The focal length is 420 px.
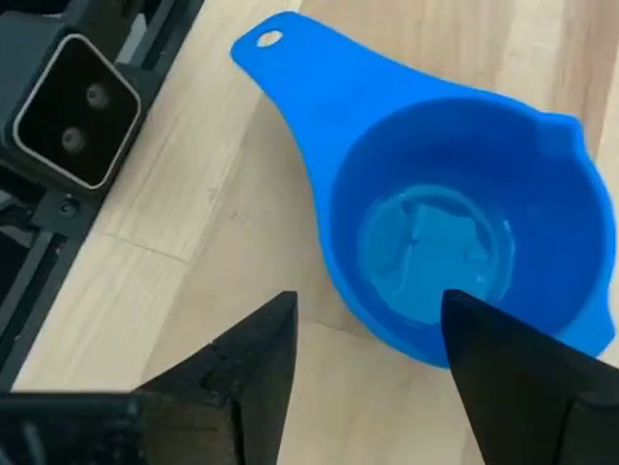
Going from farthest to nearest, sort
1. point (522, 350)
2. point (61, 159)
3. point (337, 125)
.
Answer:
point (61, 159)
point (337, 125)
point (522, 350)

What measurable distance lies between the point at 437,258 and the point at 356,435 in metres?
0.07

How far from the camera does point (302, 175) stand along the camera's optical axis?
0.17m

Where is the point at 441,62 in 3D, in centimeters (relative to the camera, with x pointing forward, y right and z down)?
(18.2, 5.8, -7.5)

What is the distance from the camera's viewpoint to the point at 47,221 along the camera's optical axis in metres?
0.17

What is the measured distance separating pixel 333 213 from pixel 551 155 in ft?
0.23

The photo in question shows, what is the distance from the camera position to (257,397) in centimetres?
6.9

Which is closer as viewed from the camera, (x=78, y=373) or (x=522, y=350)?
(x=522, y=350)

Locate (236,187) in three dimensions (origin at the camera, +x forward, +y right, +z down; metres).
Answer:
(0.174, -0.030, -0.018)

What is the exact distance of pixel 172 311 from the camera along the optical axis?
162 millimetres

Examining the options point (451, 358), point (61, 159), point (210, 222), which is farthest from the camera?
point (210, 222)

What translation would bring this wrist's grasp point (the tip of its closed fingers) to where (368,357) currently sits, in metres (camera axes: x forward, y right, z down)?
(0.044, 0.006, 0.026)

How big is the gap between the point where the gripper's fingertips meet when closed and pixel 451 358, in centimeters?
2.3

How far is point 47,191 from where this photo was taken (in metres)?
0.18

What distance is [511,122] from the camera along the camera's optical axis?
0.411ft

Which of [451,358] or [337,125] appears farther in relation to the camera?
[337,125]

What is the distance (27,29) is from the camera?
13.9 centimetres

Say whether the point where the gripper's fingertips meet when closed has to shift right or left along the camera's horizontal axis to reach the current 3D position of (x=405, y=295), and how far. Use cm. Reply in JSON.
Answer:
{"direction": "right", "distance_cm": 2.0}

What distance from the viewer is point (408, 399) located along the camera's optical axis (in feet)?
0.48

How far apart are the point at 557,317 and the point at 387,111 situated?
7.6cm

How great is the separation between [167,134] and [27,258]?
75 millimetres

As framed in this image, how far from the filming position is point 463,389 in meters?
0.09

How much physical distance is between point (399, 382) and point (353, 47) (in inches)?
4.60

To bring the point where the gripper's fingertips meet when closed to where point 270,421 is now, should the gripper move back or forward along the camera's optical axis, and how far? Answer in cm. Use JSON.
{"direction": "back", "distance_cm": 3.0}

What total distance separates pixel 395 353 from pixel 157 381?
4.19 inches

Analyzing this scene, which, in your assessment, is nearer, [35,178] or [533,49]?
[35,178]

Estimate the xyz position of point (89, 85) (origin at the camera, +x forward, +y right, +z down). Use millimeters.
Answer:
(150, -77, -51)
